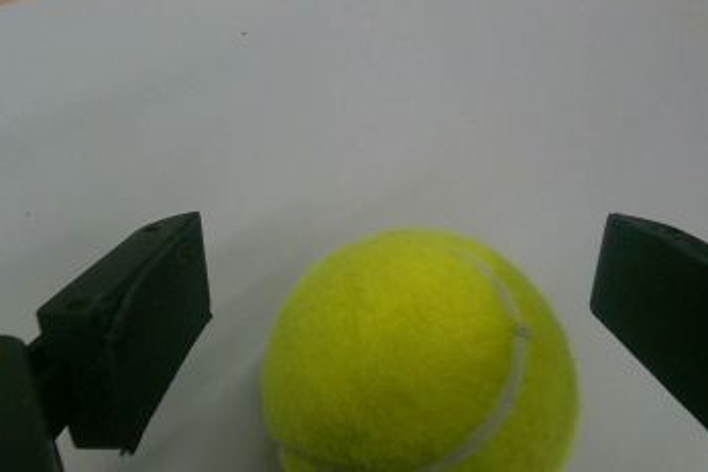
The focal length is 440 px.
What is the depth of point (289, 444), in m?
0.079
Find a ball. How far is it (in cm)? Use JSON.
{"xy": [420, 357], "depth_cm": 7.0}
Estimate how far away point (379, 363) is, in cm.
7.1
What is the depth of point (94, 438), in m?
0.065
